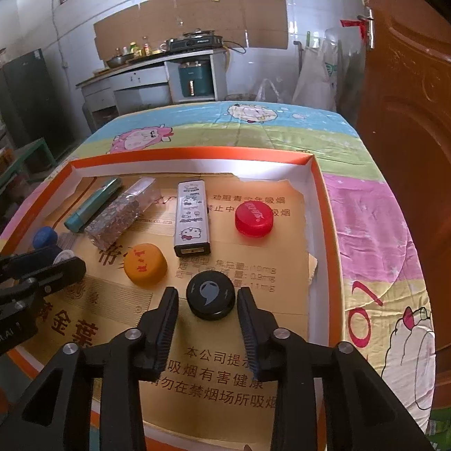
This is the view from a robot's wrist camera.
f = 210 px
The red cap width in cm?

It's about 2.8 centimetres across.

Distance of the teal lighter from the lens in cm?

Depth: 18.1 centimetres.

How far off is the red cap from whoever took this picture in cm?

Its depth is about 15.5 centimetres.

